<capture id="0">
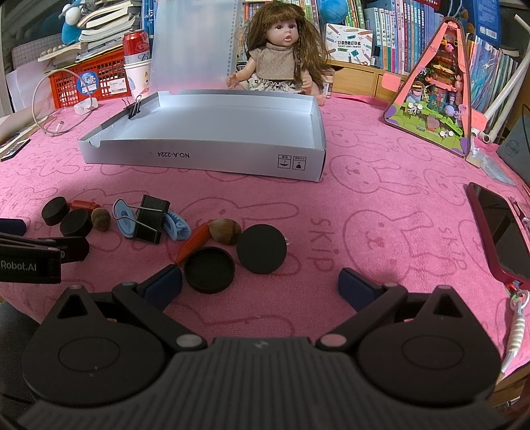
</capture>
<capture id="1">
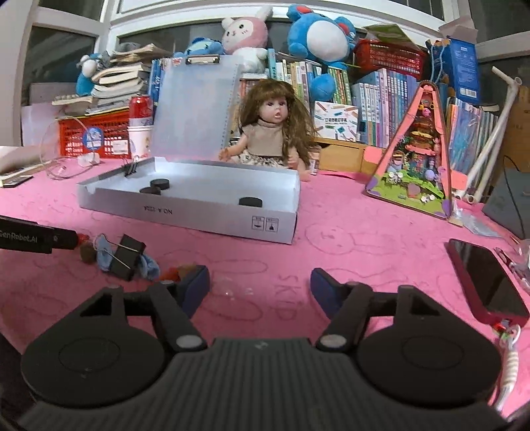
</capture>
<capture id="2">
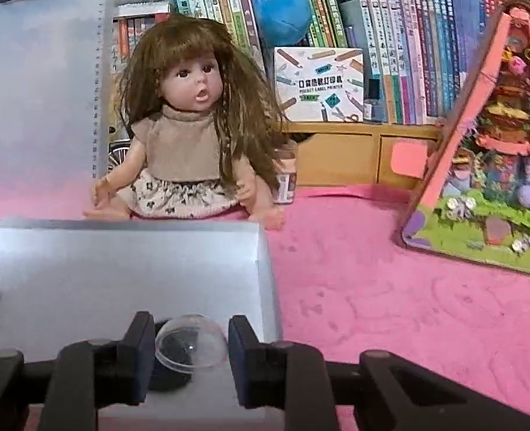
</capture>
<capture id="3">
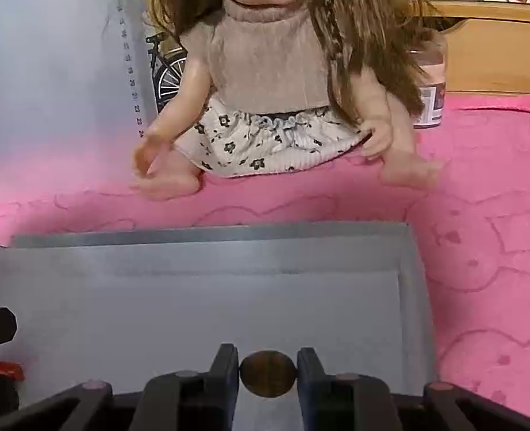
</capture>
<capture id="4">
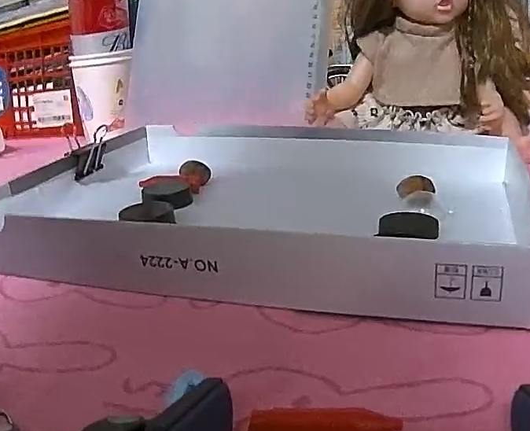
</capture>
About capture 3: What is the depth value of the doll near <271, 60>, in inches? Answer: I'd estimate 11.0 inches.
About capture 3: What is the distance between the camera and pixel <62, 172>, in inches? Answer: Somewhere near 13.9 inches.
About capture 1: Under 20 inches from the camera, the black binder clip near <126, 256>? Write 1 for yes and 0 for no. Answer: 1
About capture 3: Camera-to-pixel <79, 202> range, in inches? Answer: It's 13.3 inches away.
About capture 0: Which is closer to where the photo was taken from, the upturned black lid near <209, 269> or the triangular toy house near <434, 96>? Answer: The upturned black lid is the nearer one.
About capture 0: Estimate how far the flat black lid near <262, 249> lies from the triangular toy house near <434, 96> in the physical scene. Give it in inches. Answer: Around 16.8 inches, point to point.
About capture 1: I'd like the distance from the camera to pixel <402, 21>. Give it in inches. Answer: Its depth is about 23.1 inches.
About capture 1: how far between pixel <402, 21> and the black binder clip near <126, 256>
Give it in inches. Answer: About 41.0 inches apart.
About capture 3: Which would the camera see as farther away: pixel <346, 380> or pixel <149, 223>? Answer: Looks like pixel <149, 223>.
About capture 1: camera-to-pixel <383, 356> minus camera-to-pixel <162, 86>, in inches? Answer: Around -21.5 inches, I think.
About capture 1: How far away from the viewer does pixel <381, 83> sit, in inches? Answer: Roughly 21.9 inches from the viewpoint.
